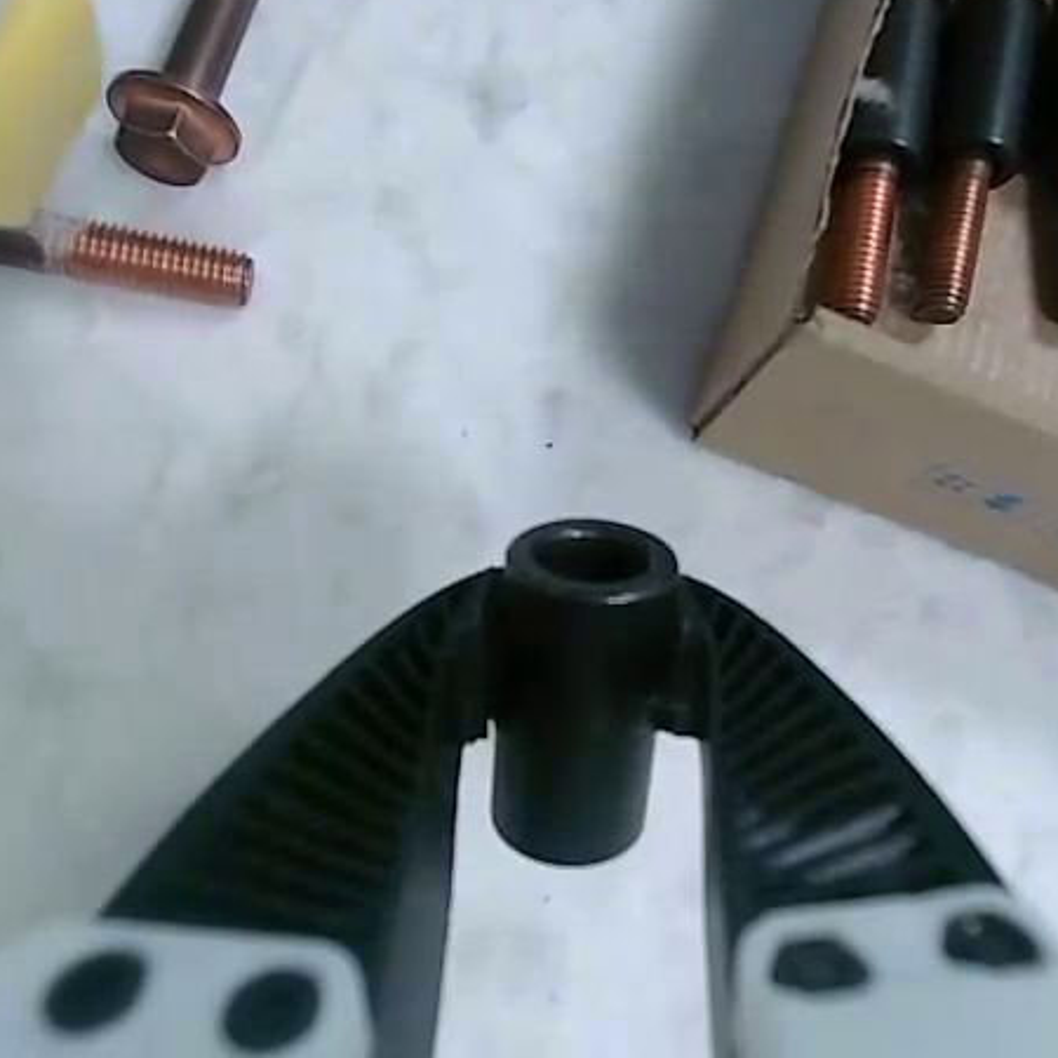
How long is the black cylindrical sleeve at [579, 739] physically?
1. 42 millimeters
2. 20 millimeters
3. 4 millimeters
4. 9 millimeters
1. 42 millimeters
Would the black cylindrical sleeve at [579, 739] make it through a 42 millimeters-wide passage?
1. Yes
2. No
1. Yes
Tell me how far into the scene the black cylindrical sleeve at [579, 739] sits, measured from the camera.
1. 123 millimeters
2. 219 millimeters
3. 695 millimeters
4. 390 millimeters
1. 123 millimeters
